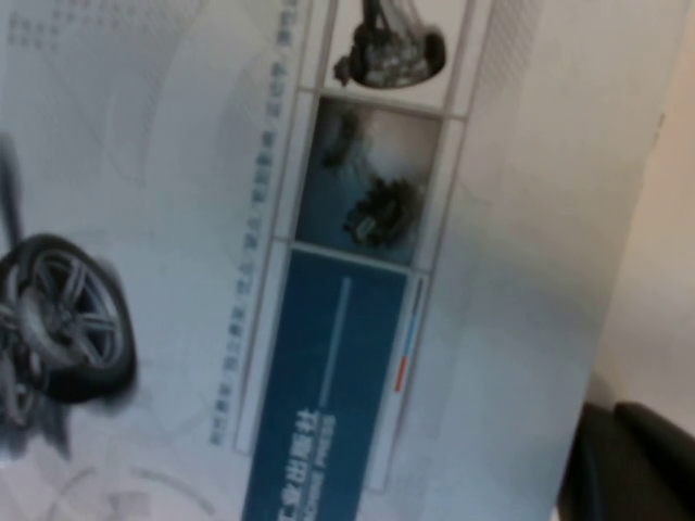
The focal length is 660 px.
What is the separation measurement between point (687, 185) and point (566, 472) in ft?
0.178

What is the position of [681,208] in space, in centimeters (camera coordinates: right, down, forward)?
(5.9, -1.2, 11.7)

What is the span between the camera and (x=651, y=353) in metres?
0.121

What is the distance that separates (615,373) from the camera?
0.403ft

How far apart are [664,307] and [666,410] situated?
1.9cm

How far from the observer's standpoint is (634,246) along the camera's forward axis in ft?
0.391

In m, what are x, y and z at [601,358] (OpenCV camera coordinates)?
(0.047, 0.016, 0.123)

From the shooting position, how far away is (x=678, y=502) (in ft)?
0.273

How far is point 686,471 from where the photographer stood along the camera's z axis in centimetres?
9.0

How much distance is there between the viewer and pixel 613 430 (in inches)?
4.02

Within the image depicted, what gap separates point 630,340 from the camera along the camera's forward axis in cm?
12.2

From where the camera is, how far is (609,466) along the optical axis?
0.092 meters

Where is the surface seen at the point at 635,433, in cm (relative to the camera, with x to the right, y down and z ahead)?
(4.4, 2.4, 10.1)

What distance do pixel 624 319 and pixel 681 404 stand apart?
19 millimetres

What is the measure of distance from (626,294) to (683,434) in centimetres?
2.8

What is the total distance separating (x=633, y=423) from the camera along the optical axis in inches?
4.11
